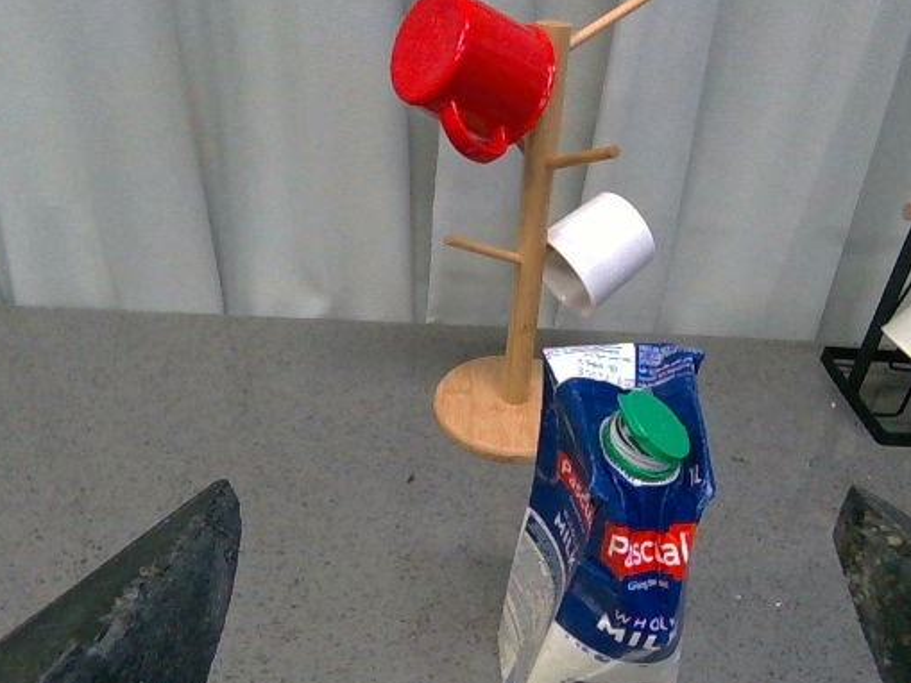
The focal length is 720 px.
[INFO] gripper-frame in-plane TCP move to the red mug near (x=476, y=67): Left 0.004 m and up 0.021 m
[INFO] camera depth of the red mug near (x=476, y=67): 0.378 m
